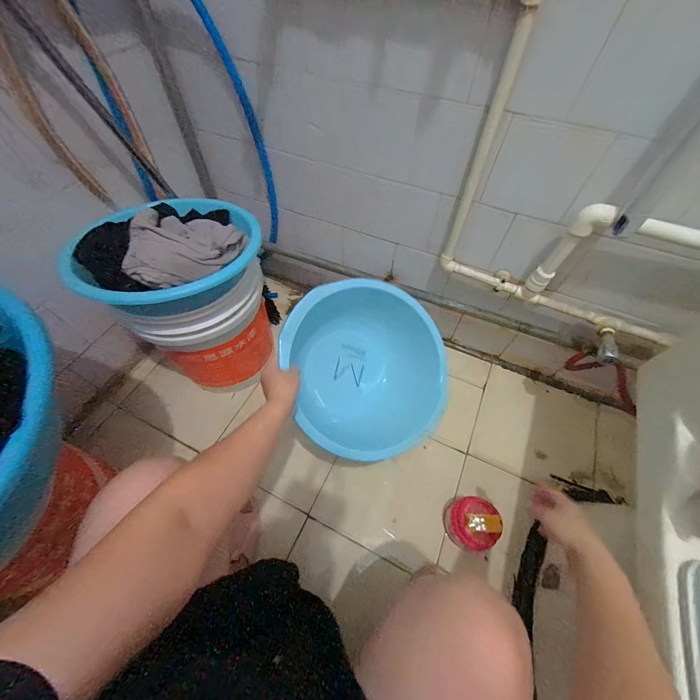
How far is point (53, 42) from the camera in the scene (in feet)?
1.669

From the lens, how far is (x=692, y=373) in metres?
0.408

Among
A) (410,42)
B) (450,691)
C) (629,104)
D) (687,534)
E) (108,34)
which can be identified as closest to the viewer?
(450,691)

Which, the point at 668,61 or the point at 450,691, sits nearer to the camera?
the point at 450,691

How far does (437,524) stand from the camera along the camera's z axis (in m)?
0.716

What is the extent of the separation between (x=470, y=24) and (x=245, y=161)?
57.2 centimetres

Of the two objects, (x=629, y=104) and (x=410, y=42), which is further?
(x=410, y=42)

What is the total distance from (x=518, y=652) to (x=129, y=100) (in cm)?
109.1

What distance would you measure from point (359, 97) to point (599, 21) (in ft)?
1.194

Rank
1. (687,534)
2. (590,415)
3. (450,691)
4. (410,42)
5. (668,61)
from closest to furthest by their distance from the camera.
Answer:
(450,691) < (687,534) < (668,61) < (410,42) < (590,415)

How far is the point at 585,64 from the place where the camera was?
0.423 metres

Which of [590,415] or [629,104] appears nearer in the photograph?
[629,104]

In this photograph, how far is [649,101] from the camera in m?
0.425

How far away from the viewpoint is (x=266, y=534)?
69.0 centimetres

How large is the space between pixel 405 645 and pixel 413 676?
0.023 m

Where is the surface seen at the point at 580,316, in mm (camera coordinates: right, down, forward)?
(499, -73, 668)

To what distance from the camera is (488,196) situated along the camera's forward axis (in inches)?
23.22

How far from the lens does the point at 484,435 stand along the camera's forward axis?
83.6 centimetres

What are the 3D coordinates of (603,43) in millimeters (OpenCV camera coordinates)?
(330, -399, 402)

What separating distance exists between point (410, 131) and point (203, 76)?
46.4cm

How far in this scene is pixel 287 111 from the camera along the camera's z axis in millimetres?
651

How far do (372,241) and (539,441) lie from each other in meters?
0.696

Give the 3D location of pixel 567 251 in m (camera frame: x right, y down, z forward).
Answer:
(0.399, -0.181, 0.567)
